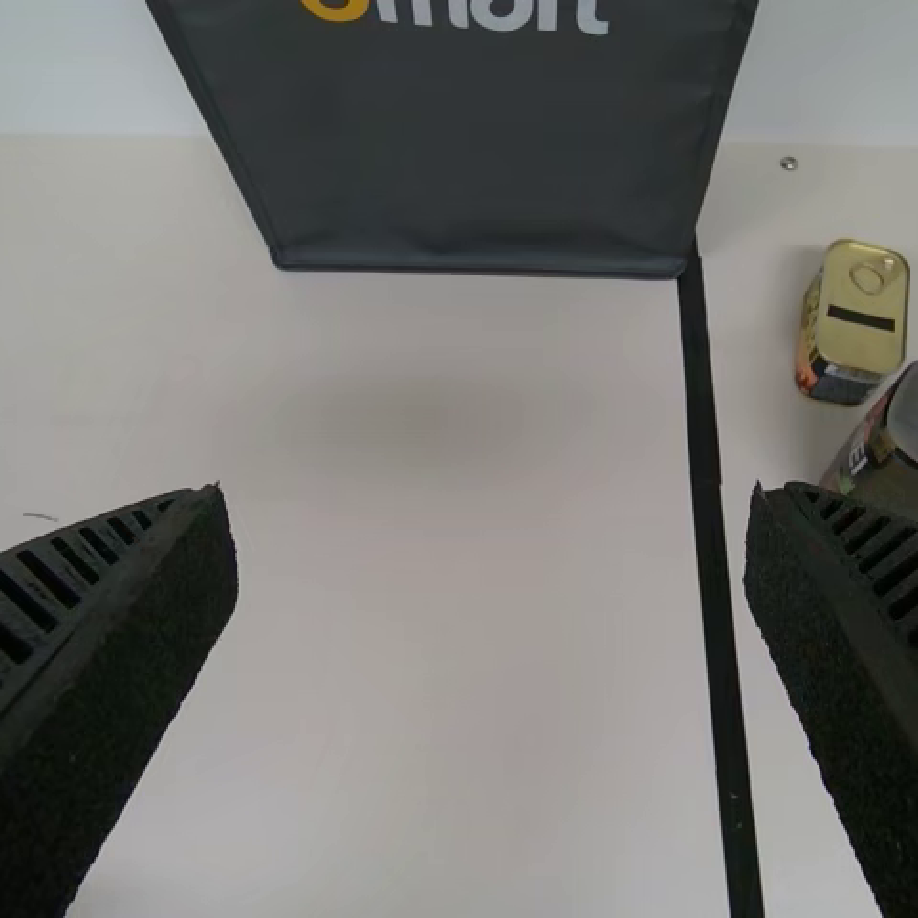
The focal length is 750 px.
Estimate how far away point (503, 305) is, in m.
0.53
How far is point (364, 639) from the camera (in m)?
0.43
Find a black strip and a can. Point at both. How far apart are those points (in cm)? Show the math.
Black strip: pixel (741, 852), depth ≈ 38.9 cm
Can: pixel (855, 305), depth ≈ 48.1 cm
Offset across the image ≈ 31.9 cm
Depth offset = 48.1 - 38.9 = 9.2 cm
Distance = sqrt(offset across the image^2 + depth offset^2) = sqrt(31.9^2 + 9.2^2) = 33.2 cm
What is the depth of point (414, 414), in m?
0.49
